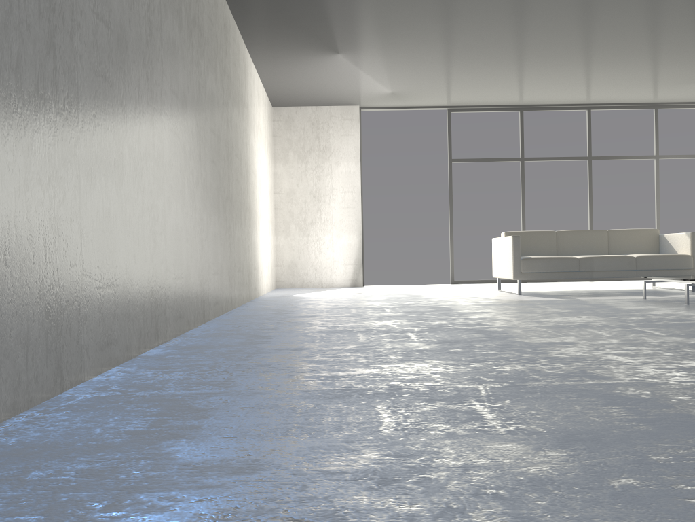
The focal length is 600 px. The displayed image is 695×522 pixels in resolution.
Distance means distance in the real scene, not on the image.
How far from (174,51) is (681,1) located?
4294mm

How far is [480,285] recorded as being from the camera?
7.94m

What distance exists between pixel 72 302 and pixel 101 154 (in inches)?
23.1

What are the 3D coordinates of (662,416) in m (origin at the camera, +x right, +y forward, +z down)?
(0.77, 1.47, 0.38)

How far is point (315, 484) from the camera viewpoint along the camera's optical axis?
107cm

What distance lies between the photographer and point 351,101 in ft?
26.5

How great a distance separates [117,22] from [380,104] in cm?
614

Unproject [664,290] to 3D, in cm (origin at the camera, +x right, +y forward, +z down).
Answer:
(327, 622, 31)

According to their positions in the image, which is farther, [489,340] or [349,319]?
[349,319]

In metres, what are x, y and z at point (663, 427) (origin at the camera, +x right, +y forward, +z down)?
(0.72, 1.37, 0.38)

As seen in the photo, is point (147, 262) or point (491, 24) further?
point (491, 24)

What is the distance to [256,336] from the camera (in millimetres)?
3145

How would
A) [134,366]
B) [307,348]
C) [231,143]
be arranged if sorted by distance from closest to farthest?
[134,366], [307,348], [231,143]

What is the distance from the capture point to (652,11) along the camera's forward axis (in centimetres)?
525

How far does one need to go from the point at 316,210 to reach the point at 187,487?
24.0ft

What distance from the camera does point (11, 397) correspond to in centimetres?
158

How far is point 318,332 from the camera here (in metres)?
3.30

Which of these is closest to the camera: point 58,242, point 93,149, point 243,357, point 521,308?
point 58,242

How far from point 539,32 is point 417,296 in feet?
9.15

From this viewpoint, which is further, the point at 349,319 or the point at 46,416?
the point at 349,319

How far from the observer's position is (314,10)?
5.10 metres

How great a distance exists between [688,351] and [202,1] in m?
3.50

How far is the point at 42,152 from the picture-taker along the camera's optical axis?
69.9 inches
